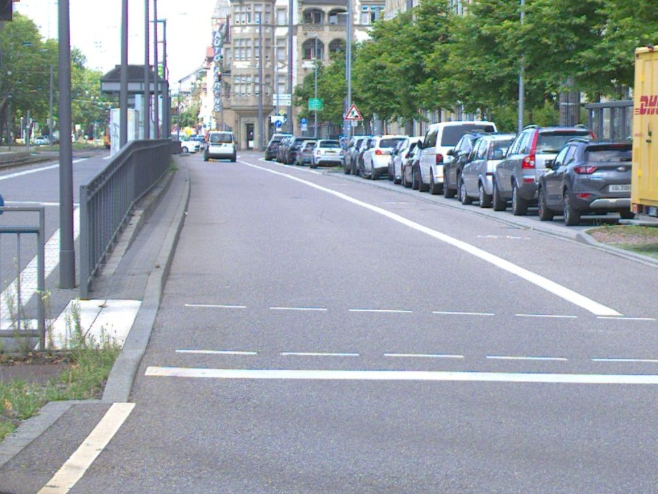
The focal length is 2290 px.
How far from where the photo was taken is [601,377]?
12.8 m

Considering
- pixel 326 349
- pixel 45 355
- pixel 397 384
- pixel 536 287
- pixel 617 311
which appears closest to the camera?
pixel 397 384

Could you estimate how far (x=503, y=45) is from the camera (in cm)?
7366

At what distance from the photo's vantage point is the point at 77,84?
20.3m

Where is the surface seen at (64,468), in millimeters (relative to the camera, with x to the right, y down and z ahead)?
(-1093, 908, 9562)

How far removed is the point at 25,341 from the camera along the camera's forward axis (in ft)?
49.0

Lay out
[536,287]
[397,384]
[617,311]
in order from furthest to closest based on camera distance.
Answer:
[536,287], [617,311], [397,384]

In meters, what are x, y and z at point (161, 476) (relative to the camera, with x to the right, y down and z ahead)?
(-0.67, 0.92, 9.31)

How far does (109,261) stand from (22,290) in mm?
1853

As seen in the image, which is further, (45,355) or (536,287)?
(536,287)

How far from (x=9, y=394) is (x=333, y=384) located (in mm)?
1824

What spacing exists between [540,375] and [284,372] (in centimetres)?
143

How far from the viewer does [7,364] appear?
12936 mm

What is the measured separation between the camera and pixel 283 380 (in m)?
12.5

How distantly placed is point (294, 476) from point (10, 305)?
8046mm

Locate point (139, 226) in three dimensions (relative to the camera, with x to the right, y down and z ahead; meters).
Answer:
(-2.04, -0.22, 24.81)

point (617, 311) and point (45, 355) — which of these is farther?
point (617, 311)

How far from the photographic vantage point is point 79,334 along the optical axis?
598 inches

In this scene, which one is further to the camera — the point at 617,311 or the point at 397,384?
the point at 617,311

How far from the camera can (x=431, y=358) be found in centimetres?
1363

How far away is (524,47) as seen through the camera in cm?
7359

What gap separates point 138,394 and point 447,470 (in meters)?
2.69

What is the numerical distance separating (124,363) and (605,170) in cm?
2696
